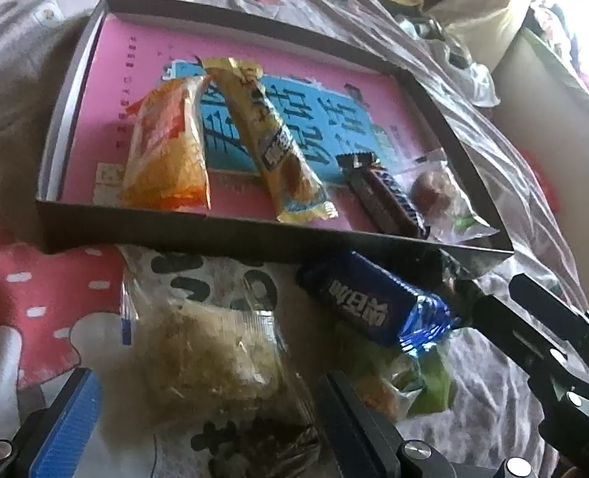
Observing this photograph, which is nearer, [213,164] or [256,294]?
[256,294]

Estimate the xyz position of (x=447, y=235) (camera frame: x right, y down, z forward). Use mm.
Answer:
(103, -5, 235)

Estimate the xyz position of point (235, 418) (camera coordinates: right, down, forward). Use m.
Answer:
(-0.022, 0.073, 0.138)

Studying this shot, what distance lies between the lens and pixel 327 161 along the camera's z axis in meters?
0.246

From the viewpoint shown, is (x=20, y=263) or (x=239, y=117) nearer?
(x=20, y=263)

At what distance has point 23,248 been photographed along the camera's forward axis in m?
0.114

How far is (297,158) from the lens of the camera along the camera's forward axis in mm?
190

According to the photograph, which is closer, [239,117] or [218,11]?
[239,117]

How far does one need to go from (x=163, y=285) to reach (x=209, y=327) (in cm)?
3.5

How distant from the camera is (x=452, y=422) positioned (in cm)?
18.6

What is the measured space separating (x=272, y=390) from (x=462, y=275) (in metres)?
0.133

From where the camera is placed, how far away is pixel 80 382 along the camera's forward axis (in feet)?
0.281

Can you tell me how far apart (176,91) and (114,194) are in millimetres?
59

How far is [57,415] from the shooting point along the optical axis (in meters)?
0.070

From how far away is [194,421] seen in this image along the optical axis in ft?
0.427

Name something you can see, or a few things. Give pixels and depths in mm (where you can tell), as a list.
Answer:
- dark shallow box (160,232): 142 mm
- yellow bar (275,147): 189 mm
- blue wrapped snack (378,304): 152 mm
- orange packet (166,147): 141 mm
- clear crispy-cake pack (214,353)
- clear candy bag (444,195)

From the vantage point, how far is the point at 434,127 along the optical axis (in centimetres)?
33.3

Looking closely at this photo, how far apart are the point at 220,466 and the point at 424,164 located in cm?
23.4
